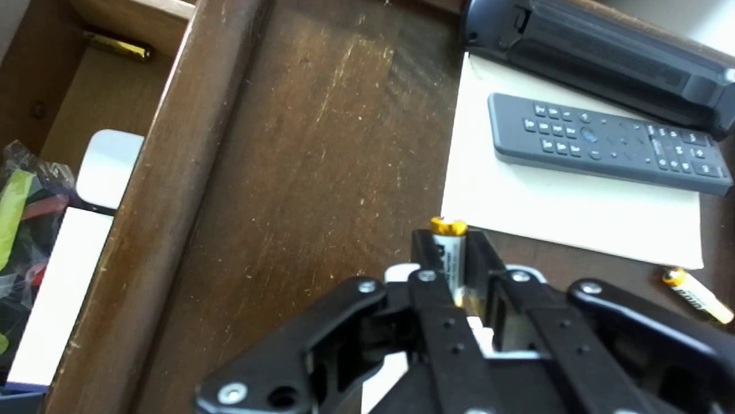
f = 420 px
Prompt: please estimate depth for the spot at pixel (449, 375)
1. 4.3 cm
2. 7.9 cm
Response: 2. 7.9 cm

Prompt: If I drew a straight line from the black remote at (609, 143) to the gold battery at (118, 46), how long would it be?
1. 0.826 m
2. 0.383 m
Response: 2. 0.383 m

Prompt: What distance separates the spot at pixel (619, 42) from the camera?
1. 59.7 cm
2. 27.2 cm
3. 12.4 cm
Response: 2. 27.2 cm

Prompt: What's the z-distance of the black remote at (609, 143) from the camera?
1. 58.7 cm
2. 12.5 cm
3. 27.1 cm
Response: 3. 27.1 cm

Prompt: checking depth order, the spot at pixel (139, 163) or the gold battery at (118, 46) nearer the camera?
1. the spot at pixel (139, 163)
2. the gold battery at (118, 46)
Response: 1. the spot at pixel (139, 163)

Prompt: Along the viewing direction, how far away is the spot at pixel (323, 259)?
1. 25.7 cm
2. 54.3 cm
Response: 1. 25.7 cm

